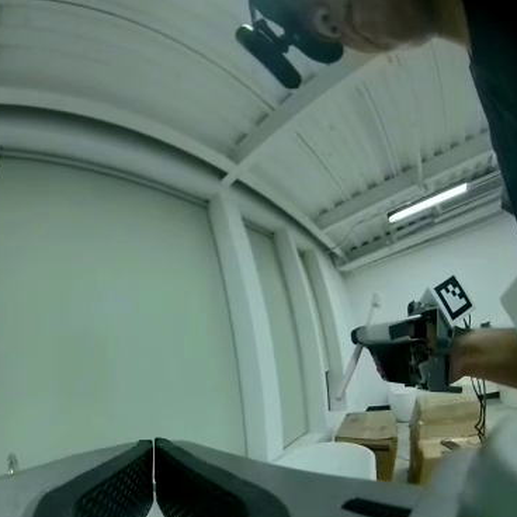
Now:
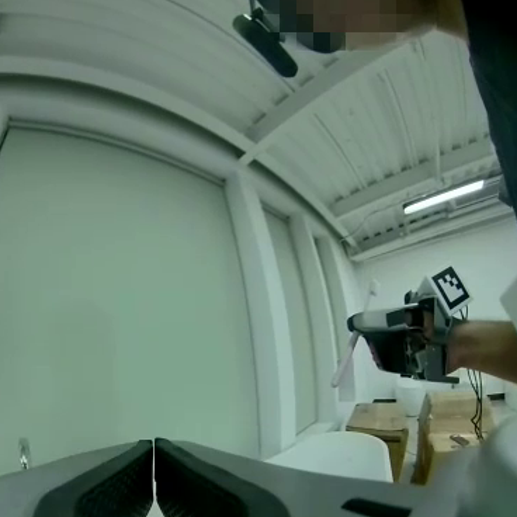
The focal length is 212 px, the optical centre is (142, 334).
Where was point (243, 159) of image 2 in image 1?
[226, 180]
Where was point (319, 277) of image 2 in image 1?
[304, 290]
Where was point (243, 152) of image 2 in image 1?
[226, 173]
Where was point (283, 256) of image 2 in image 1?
[267, 271]
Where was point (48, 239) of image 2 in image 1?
[37, 264]
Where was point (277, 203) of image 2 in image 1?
[261, 219]
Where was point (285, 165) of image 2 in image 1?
[269, 182]
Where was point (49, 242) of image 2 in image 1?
[38, 266]
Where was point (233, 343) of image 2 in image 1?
[216, 358]
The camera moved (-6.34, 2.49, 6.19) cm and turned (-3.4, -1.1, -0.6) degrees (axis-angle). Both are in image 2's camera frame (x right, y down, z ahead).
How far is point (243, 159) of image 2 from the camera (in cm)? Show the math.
Same point in image 1: (226, 180)
Lens distortion: too large to triangulate
Estimated depth ≈ 130.5 cm
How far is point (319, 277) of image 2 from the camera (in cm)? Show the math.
Same point in image 1: (304, 290)
Lens distortion: too large to triangulate
Estimated depth ≈ 169.9 cm
